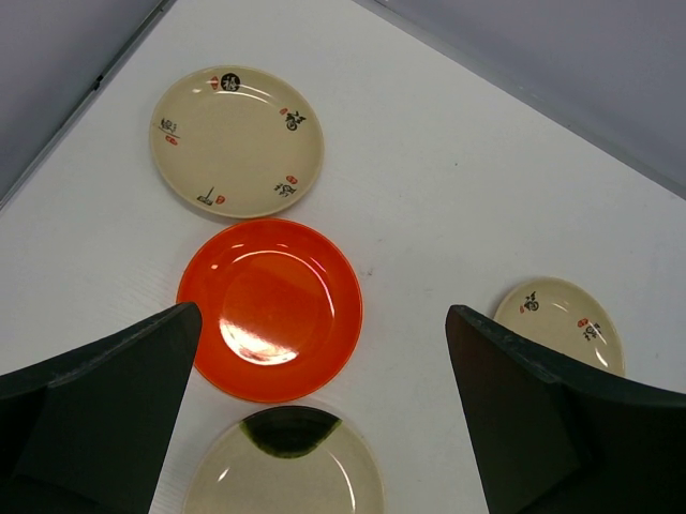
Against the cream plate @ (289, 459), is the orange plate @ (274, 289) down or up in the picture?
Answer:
Up
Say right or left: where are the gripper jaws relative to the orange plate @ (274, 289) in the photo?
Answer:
Right
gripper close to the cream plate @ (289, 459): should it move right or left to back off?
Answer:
Right
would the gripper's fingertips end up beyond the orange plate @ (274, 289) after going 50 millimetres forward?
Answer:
No
